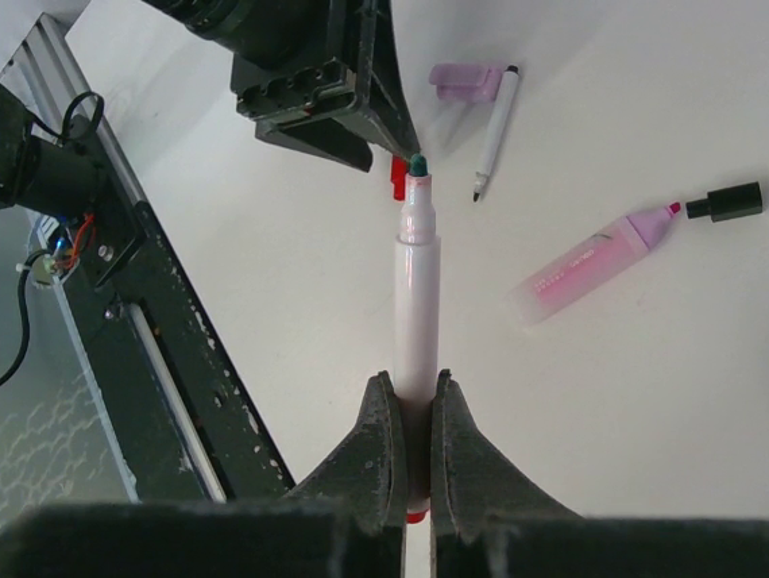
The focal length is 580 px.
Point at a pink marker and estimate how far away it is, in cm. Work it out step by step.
Location: (618, 246)
Opposite edges: (518, 311), (679, 206)
Span in the image = sqrt((679 - 518)^2 + (311 - 206)^2) = 192 px
True span ≈ 9.9 cm
Depth = focal length * true span / span in the image = 580 * 9.9 / 192 = 29.9 cm
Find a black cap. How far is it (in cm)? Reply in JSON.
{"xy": [730, 203], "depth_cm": 28.0}
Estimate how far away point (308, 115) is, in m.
0.303
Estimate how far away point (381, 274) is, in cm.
37.8
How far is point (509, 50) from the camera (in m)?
0.369
